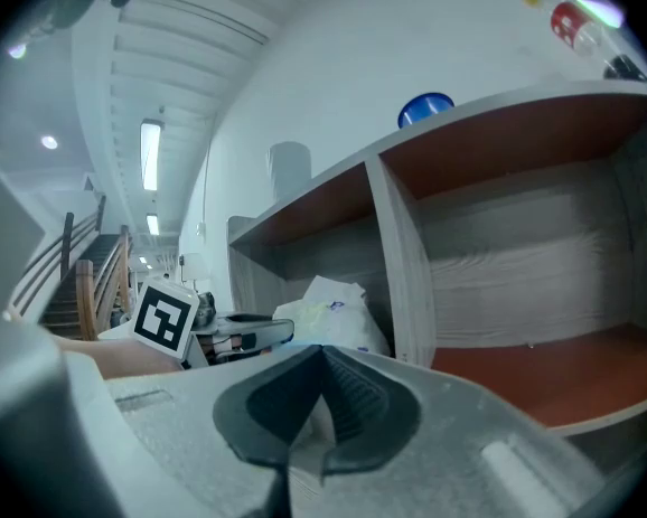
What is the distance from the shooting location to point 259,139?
0.527 m

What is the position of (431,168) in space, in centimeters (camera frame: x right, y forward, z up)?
(9.8, 12.8, 8.3)

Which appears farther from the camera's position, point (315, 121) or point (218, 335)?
point (315, 121)

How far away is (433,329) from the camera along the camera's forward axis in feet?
0.582

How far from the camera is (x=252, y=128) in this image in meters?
0.579

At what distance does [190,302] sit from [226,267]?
0.670 meters

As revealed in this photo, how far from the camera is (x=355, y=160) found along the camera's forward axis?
121 mm

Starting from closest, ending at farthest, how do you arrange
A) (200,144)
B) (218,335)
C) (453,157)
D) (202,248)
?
(453,157), (218,335), (202,248), (200,144)

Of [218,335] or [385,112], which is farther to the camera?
[385,112]

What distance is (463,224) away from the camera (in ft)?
0.553

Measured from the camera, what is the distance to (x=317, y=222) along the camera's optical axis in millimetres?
258

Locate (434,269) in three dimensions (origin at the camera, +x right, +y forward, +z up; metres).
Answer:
(0.143, 0.195, -0.013)

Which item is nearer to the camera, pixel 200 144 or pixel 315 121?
pixel 315 121

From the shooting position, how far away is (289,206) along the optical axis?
0.184 metres

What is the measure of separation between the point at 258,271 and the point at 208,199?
3.459 ft

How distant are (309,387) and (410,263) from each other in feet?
0.358

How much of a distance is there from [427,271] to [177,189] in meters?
3.236

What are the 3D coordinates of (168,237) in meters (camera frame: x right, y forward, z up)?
(-3.049, 2.635, 0.425)

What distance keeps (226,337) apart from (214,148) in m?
1.513

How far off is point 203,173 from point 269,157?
5.220 feet

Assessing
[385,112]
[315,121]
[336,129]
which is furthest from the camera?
[315,121]

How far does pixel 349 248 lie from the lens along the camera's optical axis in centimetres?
28.3

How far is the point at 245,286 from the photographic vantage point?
0.323 meters
